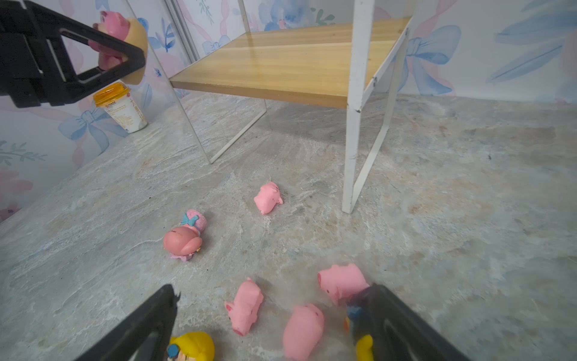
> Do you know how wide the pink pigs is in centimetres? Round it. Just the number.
4
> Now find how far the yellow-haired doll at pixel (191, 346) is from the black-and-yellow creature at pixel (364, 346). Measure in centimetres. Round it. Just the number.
15
